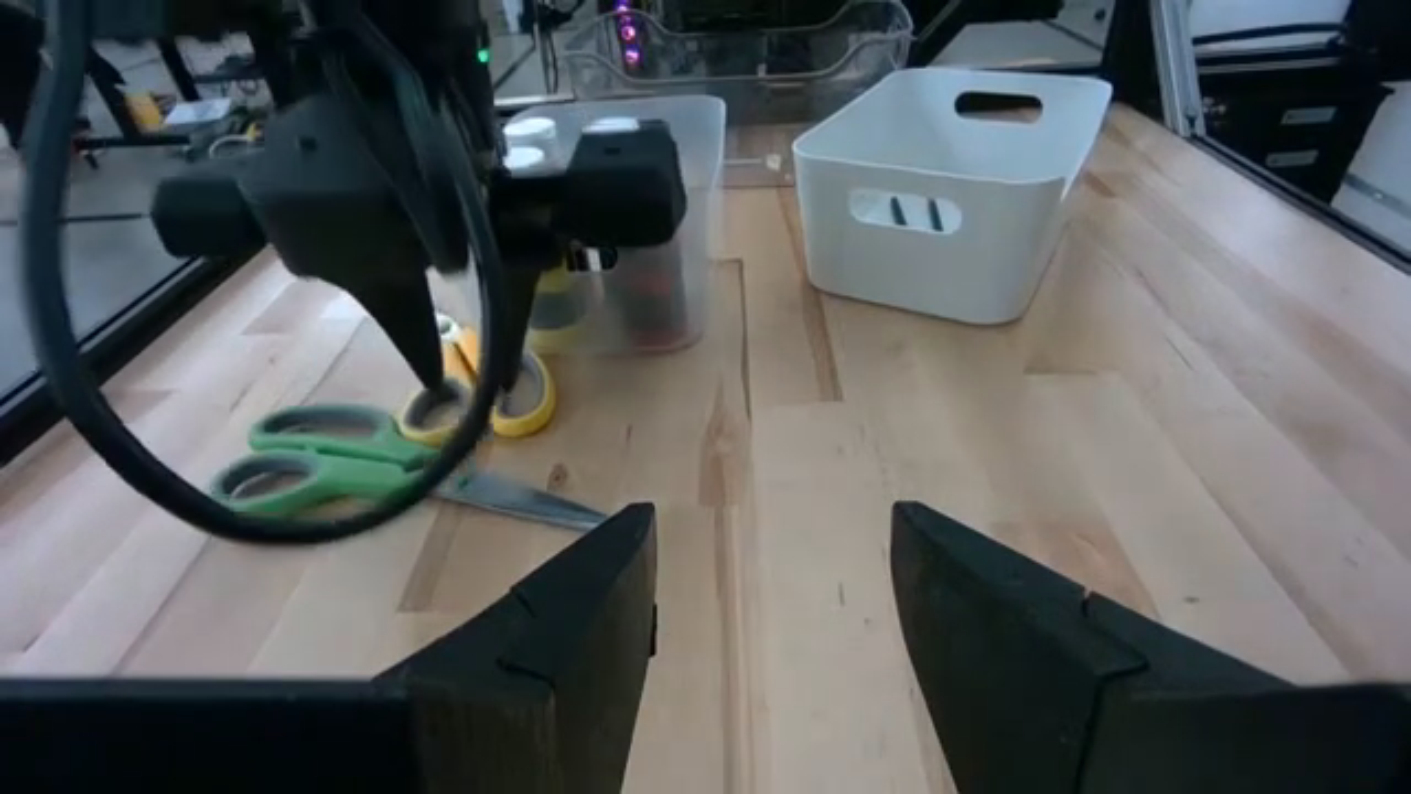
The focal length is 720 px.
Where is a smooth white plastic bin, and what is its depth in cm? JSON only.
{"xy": [860, 188], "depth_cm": 35.7}
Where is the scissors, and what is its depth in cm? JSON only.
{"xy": [336, 453], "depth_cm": 32.2}
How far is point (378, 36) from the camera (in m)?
0.21
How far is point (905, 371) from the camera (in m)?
0.35
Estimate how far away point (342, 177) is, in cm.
20.4
